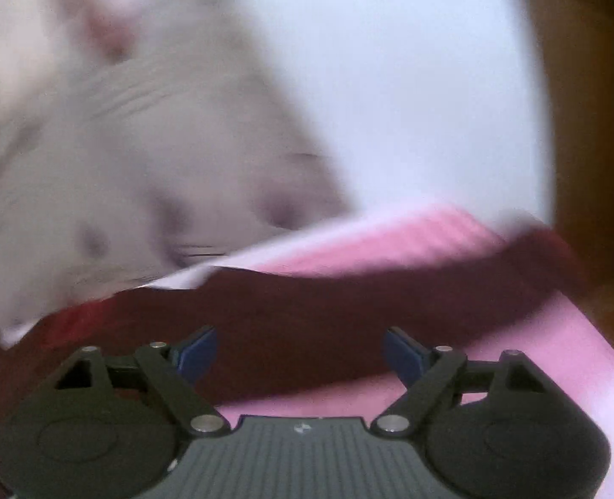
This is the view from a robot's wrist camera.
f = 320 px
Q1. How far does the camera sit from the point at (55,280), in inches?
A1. Approx. 19.3 inches

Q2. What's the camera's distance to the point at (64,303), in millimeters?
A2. Approx. 515 millimeters

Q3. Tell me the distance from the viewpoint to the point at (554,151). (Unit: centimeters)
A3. Approx. 40.1 centimeters

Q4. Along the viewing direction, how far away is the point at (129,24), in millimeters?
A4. Approx. 308 millimeters

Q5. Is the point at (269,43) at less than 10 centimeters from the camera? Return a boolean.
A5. False

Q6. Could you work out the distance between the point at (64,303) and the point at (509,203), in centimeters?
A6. Approx. 87.1 centimeters

